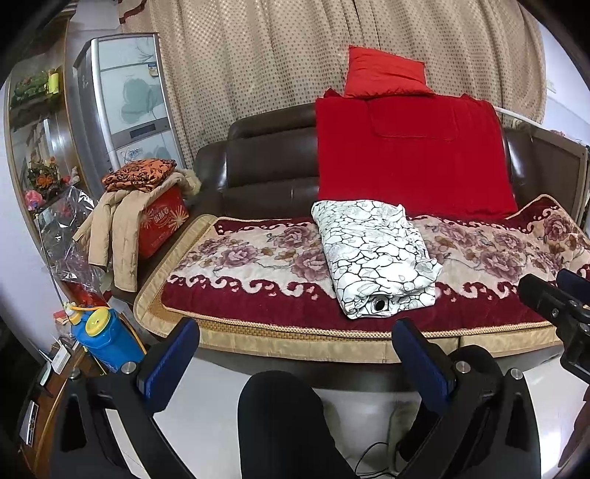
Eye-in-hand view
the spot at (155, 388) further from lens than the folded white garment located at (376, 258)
No.
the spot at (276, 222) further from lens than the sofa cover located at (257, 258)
Yes.
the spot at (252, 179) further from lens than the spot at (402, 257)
Yes.
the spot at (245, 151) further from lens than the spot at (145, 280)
Yes.
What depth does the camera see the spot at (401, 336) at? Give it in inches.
Approx. 4.0 in.
